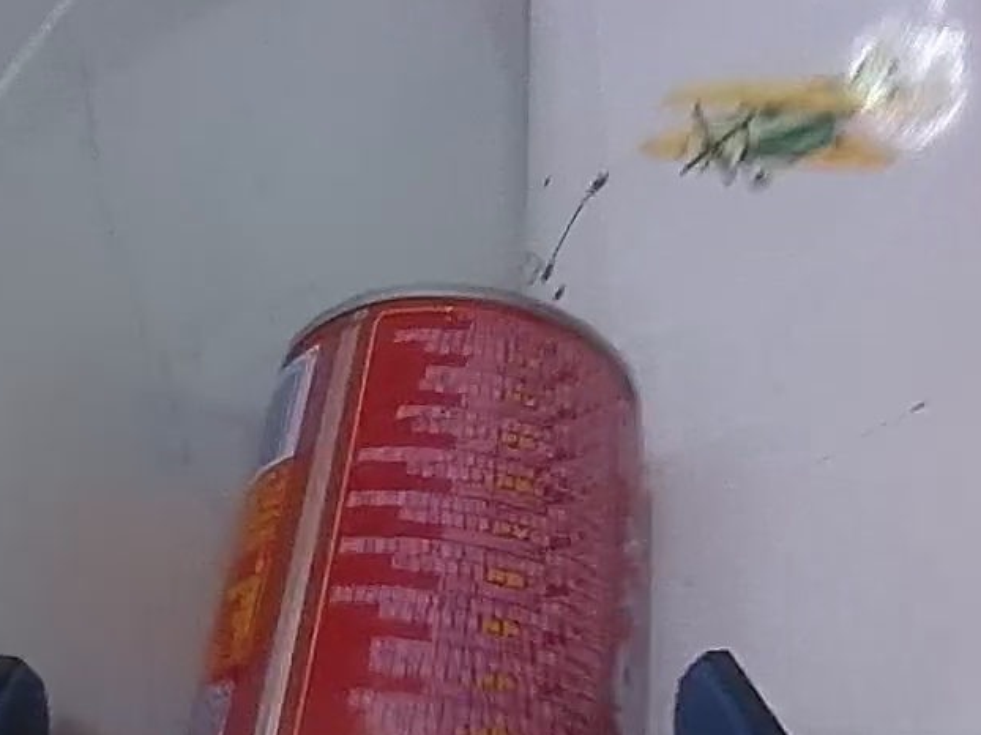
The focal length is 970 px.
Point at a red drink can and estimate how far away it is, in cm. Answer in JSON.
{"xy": [414, 729], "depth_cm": 10.8}
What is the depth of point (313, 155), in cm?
21.1
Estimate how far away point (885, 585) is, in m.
0.14
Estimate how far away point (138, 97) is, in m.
0.17
